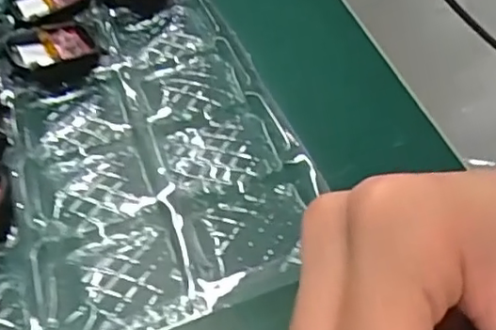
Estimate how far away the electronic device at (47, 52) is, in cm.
32.5
